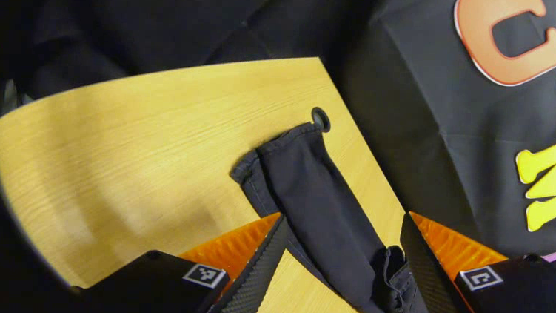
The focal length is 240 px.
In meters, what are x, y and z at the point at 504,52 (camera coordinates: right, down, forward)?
(0.473, -0.248, 0.282)

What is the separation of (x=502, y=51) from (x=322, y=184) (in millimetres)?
505

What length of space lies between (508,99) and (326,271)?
54.0cm

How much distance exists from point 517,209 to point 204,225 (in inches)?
28.54

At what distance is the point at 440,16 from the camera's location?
0.335m

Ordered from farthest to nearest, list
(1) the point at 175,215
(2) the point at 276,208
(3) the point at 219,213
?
(2) the point at 276,208 > (3) the point at 219,213 > (1) the point at 175,215

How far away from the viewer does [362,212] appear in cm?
38.4

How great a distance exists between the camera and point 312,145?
356 mm

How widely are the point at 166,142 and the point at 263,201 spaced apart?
0.126 metres

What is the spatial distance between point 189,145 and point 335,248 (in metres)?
0.240

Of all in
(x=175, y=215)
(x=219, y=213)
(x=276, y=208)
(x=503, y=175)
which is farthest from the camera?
(x=503, y=175)

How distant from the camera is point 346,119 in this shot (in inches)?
20.92

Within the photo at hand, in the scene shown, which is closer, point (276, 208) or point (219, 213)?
point (219, 213)

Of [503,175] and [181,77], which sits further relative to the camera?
[503,175]

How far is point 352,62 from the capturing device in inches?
19.78

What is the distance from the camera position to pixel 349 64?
1.677 feet

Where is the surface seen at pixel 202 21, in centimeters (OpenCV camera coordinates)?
(-23.9, -39.2, 52.9)

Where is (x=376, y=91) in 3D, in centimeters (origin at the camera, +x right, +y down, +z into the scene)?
(22.5, -17.1, 49.5)

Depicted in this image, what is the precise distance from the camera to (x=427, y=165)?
1.640 ft

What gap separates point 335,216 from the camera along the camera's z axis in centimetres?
33.4

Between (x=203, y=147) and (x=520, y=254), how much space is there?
94.8 cm

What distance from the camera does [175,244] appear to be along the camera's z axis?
180 mm

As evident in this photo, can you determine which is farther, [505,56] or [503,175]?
[503,175]
